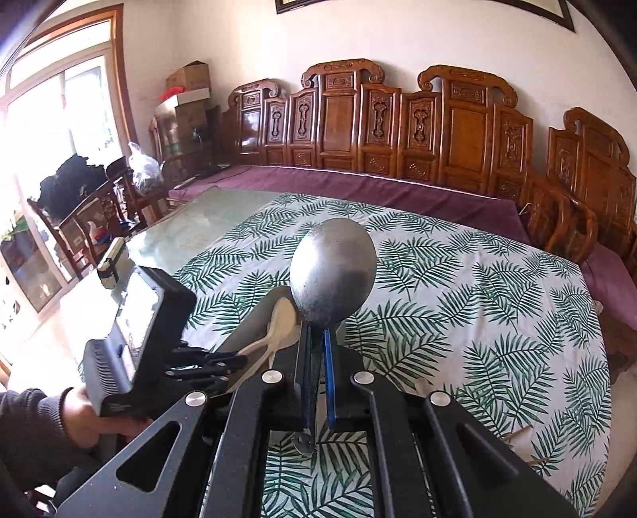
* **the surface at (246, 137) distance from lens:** 158.7 cm
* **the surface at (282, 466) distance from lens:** 20.8 cm
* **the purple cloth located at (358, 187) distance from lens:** 106.2 cm
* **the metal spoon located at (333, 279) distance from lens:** 10.6 cm
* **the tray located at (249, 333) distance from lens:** 32.7 cm
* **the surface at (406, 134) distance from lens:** 105.0 cm
